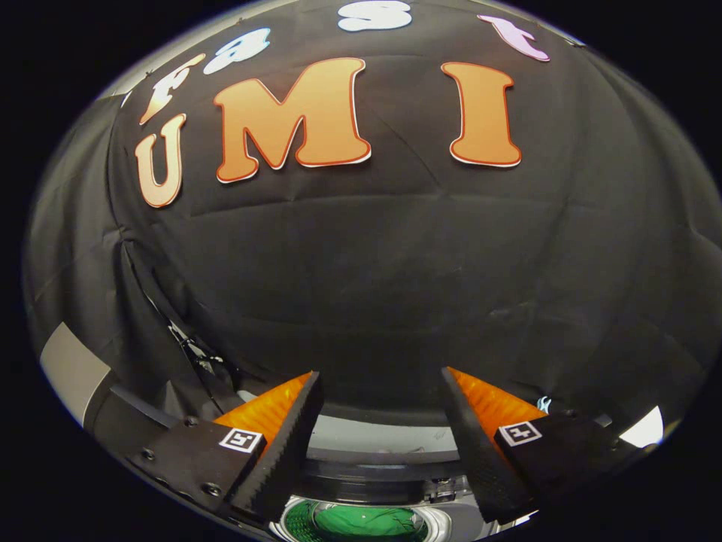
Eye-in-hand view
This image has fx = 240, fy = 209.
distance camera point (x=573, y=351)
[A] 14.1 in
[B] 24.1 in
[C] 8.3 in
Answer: [B] 24.1 in
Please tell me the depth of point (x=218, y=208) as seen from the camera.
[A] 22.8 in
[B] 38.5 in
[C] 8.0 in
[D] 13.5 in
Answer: [A] 22.8 in
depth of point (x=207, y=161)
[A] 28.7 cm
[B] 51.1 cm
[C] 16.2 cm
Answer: [B] 51.1 cm
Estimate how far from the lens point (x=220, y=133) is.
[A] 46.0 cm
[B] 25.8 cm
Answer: [A] 46.0 cm
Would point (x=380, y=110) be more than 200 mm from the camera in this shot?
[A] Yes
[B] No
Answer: [A] Yes
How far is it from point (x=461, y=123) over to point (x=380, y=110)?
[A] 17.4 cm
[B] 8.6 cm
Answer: [A] 17.4 cm
